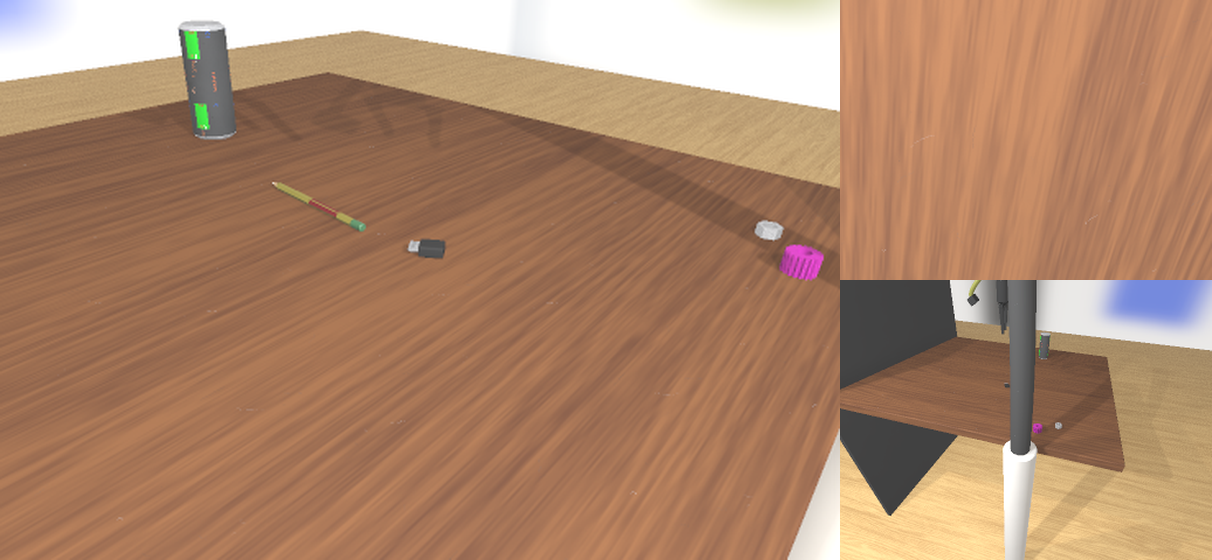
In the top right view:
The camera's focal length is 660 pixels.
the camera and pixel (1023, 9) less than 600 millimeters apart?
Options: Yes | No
Yes
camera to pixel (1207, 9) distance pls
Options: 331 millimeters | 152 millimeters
331 millimeters
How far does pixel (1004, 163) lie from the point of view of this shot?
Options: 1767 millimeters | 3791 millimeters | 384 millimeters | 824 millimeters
384 millimeters
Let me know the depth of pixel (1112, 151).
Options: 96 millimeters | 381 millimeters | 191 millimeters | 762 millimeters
381 millimeters
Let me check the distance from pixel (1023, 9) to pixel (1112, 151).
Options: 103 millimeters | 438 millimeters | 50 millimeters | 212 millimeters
103 millimeters
